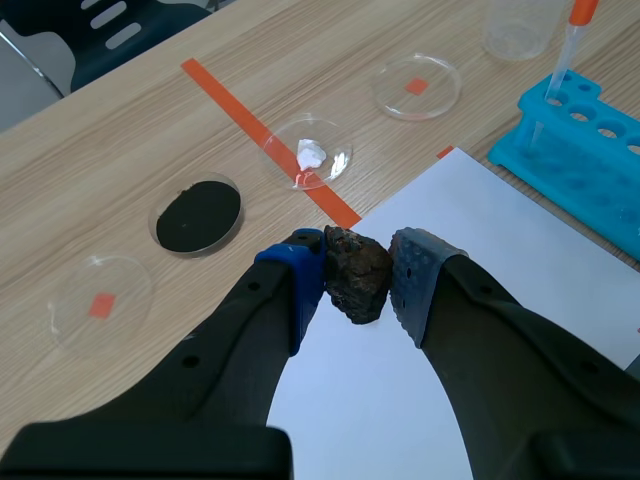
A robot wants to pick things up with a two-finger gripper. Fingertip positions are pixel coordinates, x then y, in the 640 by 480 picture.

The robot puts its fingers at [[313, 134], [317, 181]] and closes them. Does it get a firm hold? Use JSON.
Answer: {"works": true}

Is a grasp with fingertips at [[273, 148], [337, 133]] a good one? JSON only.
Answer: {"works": false, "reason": "slips"}

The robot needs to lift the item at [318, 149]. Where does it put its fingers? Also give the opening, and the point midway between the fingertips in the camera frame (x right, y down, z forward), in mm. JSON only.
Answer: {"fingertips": [[288, 160], [336, 154]], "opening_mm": 47, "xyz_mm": [-10, -86, 377]}

